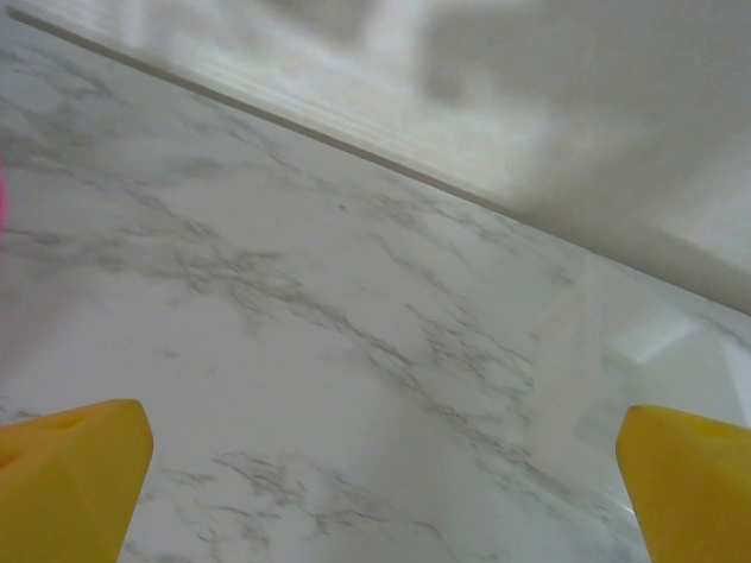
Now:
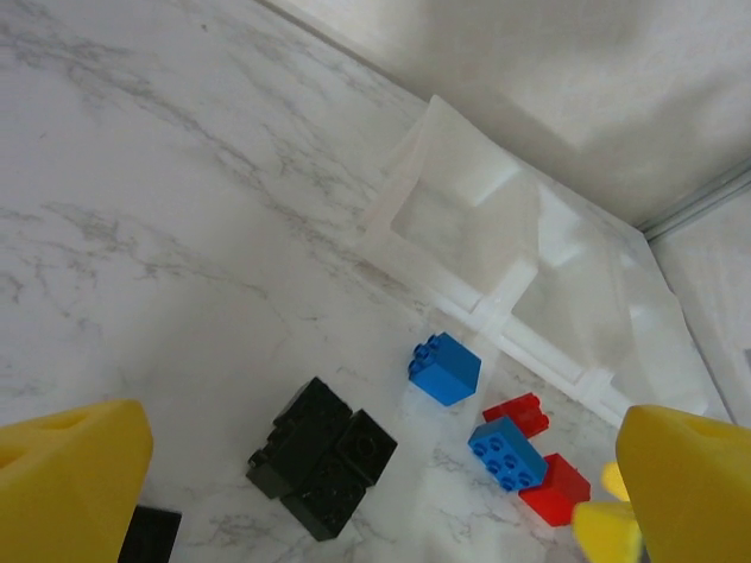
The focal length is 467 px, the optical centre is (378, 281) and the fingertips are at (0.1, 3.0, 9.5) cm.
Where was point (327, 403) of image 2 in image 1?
out of view
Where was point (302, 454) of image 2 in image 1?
out of view
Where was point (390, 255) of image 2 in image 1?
[569, 467]
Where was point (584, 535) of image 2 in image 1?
out of view
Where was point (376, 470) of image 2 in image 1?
out of view
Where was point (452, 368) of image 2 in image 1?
out of view
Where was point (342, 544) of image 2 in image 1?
out of view
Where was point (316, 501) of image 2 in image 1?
out of view
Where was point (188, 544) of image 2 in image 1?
out of view
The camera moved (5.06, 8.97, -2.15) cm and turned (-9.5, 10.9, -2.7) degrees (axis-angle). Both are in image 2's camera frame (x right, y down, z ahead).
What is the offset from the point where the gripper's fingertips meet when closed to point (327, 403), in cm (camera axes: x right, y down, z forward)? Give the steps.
Same point in image 1: out of view, so can't triangulate
Depth ≈ 27.0 cm
Right of the camera = (x - centre x) · depth / focal length = (327 - 378) · 27.0 / 467 = -2.9 cm
Down from the camera = (y - centre y) · depth / focal length = (403 - 281) · 27.0 / 467 = 7.1 cm
Offset = (right, down, depth) - fingertips = (-2.9, 7.1, 27.0) - (0.1, 3.0, 9.5) = (-3.0, 4.1, 17.5) cm
Between the fingers? no
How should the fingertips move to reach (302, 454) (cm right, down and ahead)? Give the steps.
Same point in image 1: out of view, so can't triangulate
Depth ≈ 23.4 cm
Right of the camera = (x - centre x) · depth / focal length = (302 - 378) · 23.4 / 467 = -3.8 cm
Down from the camera = (y - centre y) · depth / focal length = (454 - 281) · 23.4 / 467 = 8.7 cm
Offset = (right, down, depth) - fingertips = (-3.8, 8.7, 23.4) - (0.1, 3.0, 9.5) = (-3.9, 5.7, 13.9) cm
Between the fingers? no
